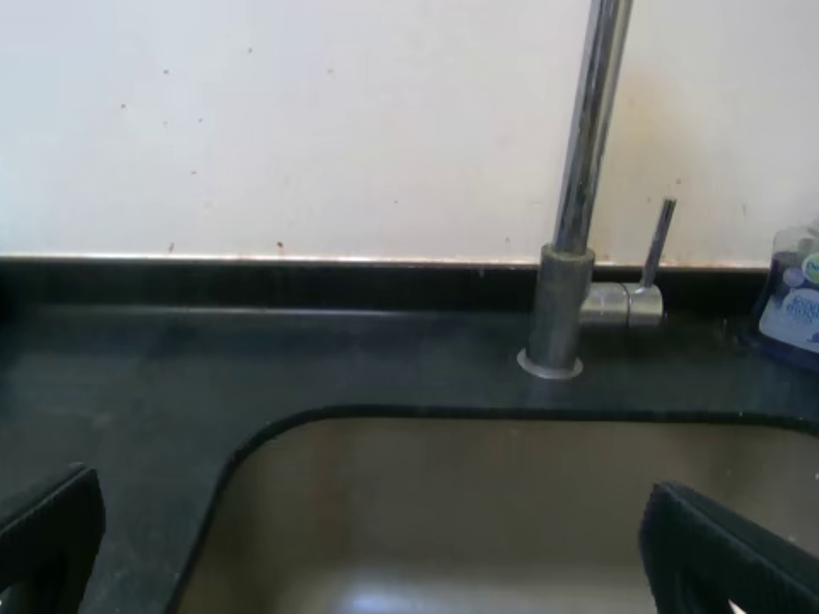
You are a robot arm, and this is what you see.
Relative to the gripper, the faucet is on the right.
